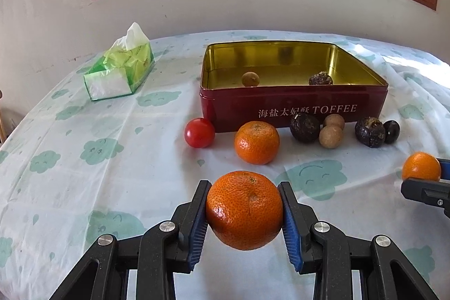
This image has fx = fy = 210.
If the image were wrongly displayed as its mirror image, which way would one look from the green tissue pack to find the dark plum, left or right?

Left.

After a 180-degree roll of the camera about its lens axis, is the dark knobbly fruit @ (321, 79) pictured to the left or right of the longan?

Left.

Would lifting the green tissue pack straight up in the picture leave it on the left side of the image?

Yes.

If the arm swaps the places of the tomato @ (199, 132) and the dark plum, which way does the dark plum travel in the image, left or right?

Left.

